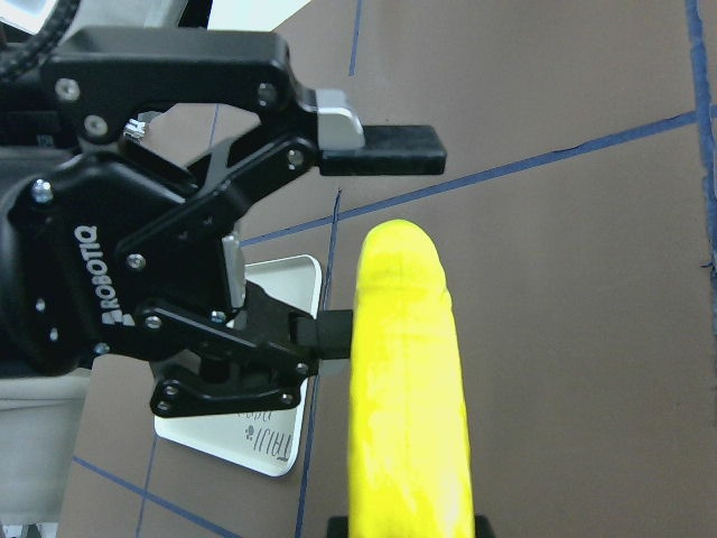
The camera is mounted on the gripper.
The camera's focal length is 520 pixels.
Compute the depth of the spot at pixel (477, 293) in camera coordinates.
Somewhere near 46.9 cm.
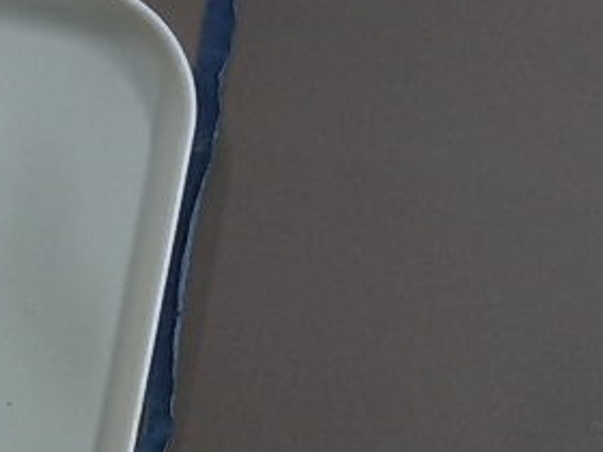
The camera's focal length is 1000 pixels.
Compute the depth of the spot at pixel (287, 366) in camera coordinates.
Somewhere near 28.5 cm.
